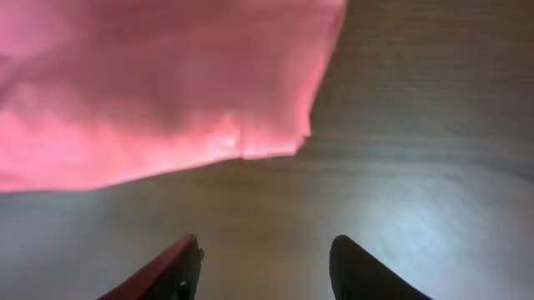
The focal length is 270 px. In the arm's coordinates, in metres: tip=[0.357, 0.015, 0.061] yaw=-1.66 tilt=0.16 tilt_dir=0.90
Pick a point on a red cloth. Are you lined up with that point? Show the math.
Red cloth: pixel (154, 87)
Going straight down, the gripper lands at: (281, 168)
Error right in the image ≈ -0.074 m
Error up in the image ≈ 0.046 m
Image right, in the arm's axes = (cos(yaw), sin(yaw)) = (cos(-1.66), sin(-1.66)) = (-0.089, -0.996)
Image up, in the arm's axes = (-sin(yaw), cos(yaw)) = (0.996, -0.089)
Move = error right × image right + error up × image up = -0.074 × (-0.089, -0.996) + 0.046 × (0.996, -0.089) = (0.052, 0.070) m
Goal = tip + move = (0.357, 0.015) + (0.052, 0.070) = (0.409, 0.085) m
Length of the move = √(0.052² + 0.070²) = 0.087 m
Lined up (within 0.02 m)? 0.087 ≥ 0.02, so no
